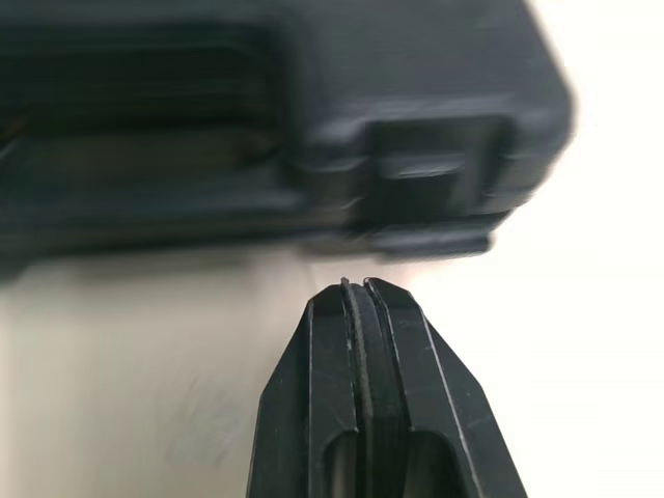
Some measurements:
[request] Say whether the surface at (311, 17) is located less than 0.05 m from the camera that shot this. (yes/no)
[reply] no
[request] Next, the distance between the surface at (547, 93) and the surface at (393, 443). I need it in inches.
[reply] approximately 2.9 in
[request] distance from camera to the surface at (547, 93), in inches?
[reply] approximately 3.3 in
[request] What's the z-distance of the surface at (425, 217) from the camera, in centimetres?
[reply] approximately 10.3 cm
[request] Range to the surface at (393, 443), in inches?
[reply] approximately 2.3 in
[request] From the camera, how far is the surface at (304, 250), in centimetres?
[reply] approximately 13.8 cm
